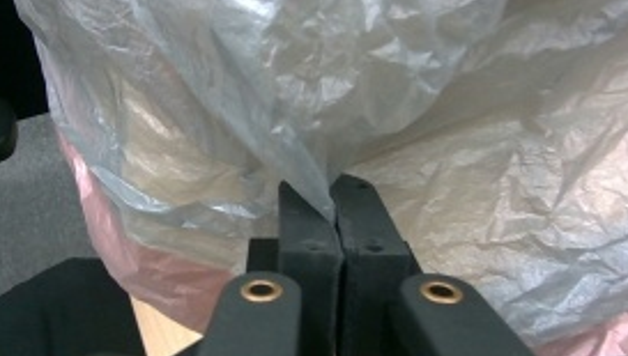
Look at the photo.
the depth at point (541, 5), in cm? 9.8
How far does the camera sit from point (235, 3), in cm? 8.8
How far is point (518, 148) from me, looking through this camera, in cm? 12.1
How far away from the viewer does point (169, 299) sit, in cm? 15.9
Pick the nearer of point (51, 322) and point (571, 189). point (571, 189)
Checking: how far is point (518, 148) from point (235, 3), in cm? 7.4
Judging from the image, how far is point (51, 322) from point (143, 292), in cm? 31.7
